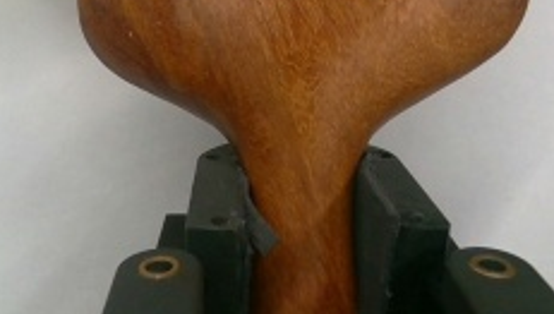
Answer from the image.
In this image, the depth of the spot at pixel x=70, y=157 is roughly one hundred sixty-eight millimetres.
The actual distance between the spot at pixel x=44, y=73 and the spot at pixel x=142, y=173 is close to sixty millimetres.
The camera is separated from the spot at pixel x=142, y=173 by one hundred sixty-five millimetres.
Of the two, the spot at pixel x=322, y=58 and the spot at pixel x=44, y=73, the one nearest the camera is the spot at pixel x=322, y=58.
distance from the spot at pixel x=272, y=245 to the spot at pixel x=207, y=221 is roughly fourteen millimetres
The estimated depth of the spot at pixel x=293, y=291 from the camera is eighty-one millimetres.
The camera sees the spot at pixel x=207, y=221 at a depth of seventy-one millimetres.
